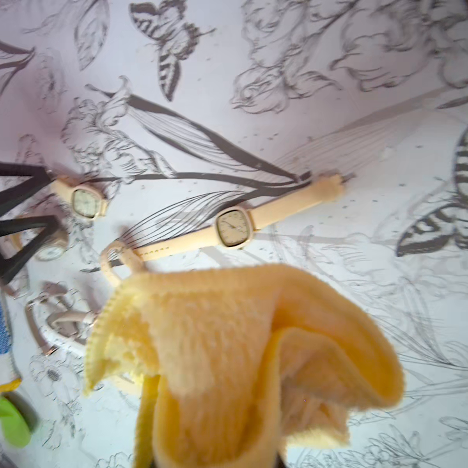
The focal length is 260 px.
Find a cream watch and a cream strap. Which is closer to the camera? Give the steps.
Cream watch: at (239, 221), depth ≈ 22.5 cm
Cream strap: at (327, 189), depth ≈ 19.6 cm
Compare the depths: 19.6 < 22.5
Answer: cream strap
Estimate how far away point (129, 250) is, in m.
0.27
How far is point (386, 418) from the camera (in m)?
0.20
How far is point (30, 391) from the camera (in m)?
0.38
